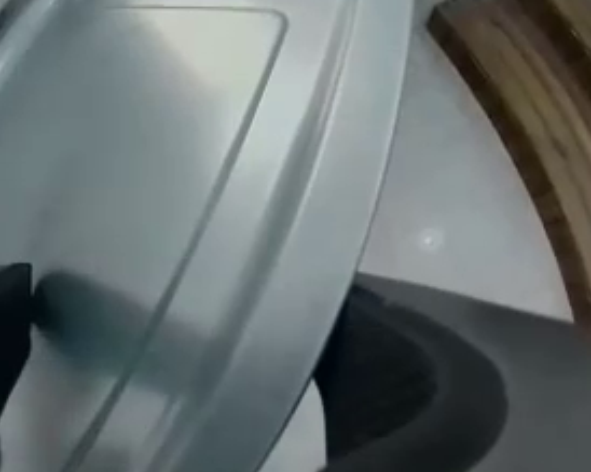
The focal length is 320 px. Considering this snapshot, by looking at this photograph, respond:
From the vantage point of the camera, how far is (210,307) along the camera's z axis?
8.6 cm

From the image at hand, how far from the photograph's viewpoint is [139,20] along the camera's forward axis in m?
0.093

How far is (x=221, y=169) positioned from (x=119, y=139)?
36mm

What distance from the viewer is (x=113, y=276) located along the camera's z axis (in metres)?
0.089

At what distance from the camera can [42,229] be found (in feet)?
0.290

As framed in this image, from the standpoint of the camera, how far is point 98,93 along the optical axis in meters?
0.091

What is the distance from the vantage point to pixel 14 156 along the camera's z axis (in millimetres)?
89

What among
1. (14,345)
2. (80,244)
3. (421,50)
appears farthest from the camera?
(421,50)

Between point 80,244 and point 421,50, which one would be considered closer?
point 80,244

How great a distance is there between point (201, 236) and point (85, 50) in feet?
0.284

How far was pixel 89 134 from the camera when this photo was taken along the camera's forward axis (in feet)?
0.296

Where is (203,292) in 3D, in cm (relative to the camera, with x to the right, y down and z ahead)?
(-2.3, 1.5, 8.7)

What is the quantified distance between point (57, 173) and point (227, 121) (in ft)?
0.203

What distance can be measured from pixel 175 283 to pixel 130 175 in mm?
36

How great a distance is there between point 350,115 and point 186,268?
0.189 feet

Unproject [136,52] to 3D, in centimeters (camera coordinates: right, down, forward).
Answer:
(-5.3, -6.3, 9.2)

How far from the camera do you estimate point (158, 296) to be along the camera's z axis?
87 millimetres

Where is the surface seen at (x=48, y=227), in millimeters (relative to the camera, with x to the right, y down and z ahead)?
(-78, 3, 88)

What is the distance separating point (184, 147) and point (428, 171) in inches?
39.72

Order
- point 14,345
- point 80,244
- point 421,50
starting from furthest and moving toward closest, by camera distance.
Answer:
point 421,50 > point 80,244 > point 14,345

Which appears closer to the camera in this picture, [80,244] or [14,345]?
[14,345]

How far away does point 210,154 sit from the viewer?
0.303 ft
